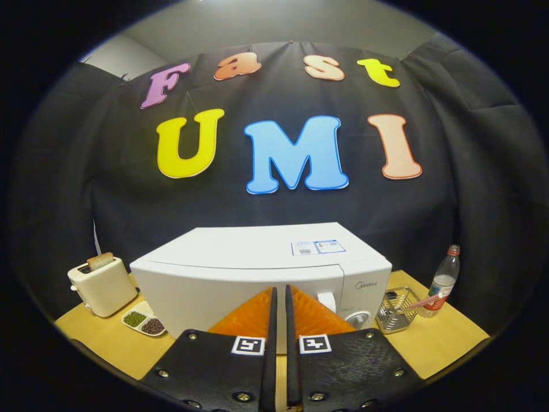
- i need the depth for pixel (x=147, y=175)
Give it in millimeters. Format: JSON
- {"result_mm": 657}
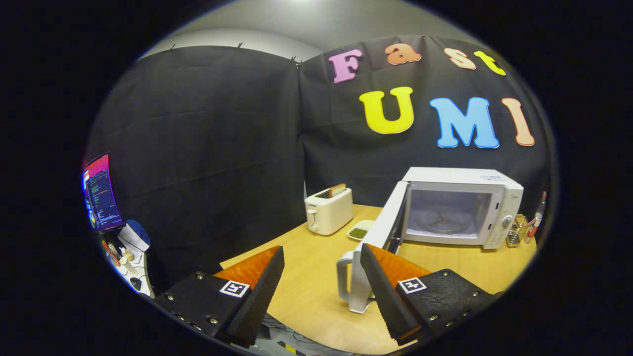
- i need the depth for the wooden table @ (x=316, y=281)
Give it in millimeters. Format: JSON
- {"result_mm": 377}
